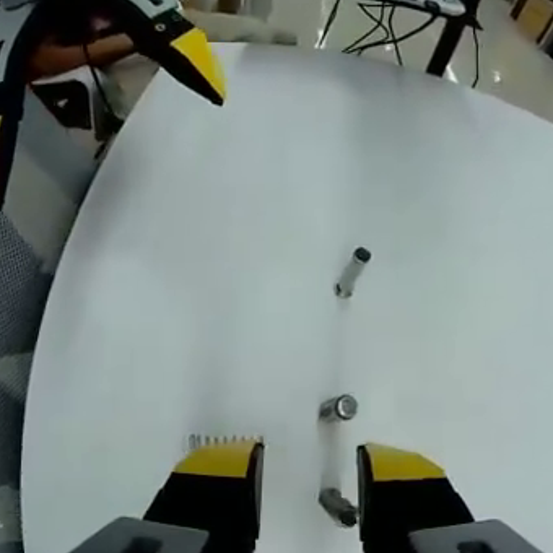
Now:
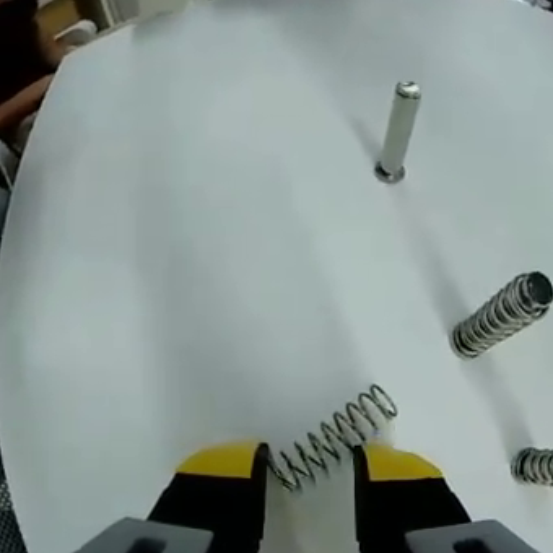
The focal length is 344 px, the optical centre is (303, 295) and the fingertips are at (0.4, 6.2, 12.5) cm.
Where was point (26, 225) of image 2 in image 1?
[104, 211]
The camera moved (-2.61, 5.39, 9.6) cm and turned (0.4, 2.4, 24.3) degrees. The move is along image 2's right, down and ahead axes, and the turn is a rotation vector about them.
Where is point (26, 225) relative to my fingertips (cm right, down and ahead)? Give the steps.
Match in image 1: (104, 211)
Lens distortion: too large to triangulate
Depth ≈ 17.5 cm
Right of the camera ≈ -18.9 cm
Down from the camera ≈ -4.8 cm
From the fingertips = (right, down, depth) - fingertips = (-18.9, -4.8, 17.5) - (0.4, 6.2, 12.5) = (-19.3, -11.0, 5.0) cm
Is that point where the fingertips would close? no
